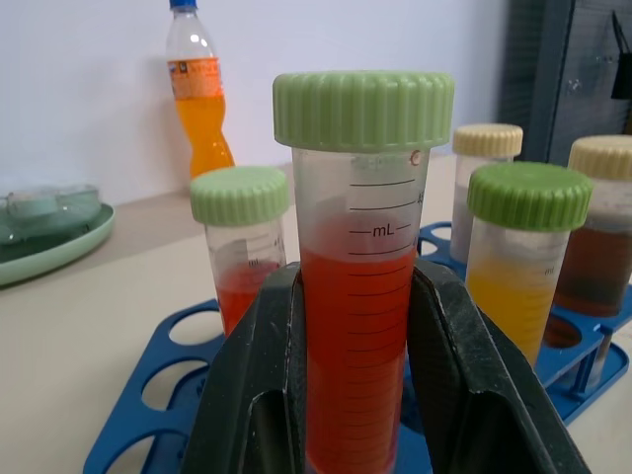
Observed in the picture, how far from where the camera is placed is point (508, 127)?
0.210m

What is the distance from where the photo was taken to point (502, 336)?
0.215ft

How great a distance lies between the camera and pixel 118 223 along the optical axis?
18.45 inches

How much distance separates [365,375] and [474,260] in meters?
0.067

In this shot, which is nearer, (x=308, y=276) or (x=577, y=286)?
(x=308, y=276)

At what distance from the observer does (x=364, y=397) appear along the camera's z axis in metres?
0.089

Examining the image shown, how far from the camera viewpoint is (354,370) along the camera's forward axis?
86 millimetres

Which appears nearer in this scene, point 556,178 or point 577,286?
point 556,178

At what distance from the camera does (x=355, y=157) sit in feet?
0.223

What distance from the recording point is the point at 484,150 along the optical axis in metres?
0.197

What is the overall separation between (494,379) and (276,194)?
3.81 inches

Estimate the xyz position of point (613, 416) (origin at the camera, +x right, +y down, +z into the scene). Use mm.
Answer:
(137, 82, 178)

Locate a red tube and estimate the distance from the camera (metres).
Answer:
[362,286], 0.077 metres

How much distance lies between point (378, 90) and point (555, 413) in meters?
0.054

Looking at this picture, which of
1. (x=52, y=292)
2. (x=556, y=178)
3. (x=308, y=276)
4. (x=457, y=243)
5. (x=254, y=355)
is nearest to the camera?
(x=254, y=355)

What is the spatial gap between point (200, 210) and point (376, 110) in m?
0.087

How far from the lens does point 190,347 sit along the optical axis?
0.172 m

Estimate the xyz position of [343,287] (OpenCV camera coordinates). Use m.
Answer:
(0.005, 0.010, 0.078)
